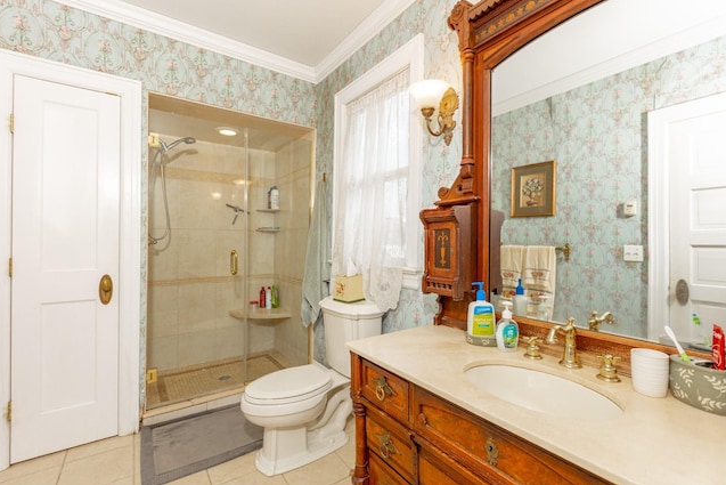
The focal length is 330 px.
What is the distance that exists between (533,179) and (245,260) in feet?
8.29

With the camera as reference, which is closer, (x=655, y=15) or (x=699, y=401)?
(x=699, y=401)

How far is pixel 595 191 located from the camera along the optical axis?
1.10m

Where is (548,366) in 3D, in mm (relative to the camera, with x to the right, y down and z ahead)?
(593, 397, 1062)

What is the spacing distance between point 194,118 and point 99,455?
7.54 ft

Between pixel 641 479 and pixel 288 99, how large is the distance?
284cm

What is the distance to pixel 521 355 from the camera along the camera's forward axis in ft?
3.86

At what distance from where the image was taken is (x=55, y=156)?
6.13ft

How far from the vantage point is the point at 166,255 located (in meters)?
2.85

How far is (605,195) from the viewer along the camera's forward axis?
108 centimetres

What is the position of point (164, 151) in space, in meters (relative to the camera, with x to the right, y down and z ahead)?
(-1.64, -0.75, 2.74)

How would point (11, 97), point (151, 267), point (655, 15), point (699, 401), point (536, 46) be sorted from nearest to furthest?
point (699, 401) → point (655, 15) → point (536, 46) → point (11, 97) → point (151, 267)

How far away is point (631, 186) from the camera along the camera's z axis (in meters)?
1.02

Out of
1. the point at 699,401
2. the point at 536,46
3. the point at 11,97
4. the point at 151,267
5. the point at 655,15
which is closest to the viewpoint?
the point at 699,401

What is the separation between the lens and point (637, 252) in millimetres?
1006

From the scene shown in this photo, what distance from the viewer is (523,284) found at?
51.6 inches

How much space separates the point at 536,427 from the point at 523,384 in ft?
1.38

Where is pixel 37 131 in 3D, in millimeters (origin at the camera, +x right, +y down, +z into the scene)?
(-1797, -610, 1827)

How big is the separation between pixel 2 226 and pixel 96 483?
1401mm

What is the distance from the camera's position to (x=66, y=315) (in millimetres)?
1902

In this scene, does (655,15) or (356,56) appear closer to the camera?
(655,15)

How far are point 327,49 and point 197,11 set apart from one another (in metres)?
0.87

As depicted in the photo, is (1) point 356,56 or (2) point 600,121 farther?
(1) point 356,56
